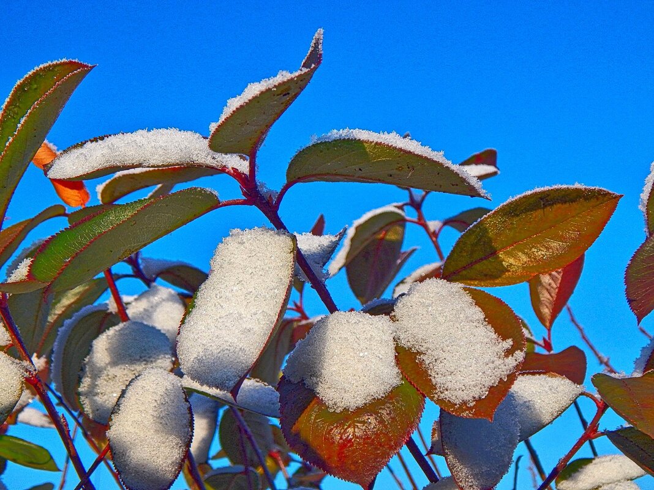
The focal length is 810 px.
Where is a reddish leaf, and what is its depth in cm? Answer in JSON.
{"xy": [554, 290], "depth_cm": 40.0}
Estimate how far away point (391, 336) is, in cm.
27.3
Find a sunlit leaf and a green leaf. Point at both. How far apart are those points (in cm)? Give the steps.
Sunlit leaf: at (530, 235), depth ≈ 28.5 cm
Green leaf: at (378, 163), depth ≈ 26.1 cm
Offset in the image plane ≈ 6.0 cm
Depth offset = 28.5 - 26.1 = 2.4 cm
Distance = √(offset in the image plane² + depth offset²) = √(6.0² + 2.4²) = 6.5 cm
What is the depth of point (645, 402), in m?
0.27
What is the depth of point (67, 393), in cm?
39.5
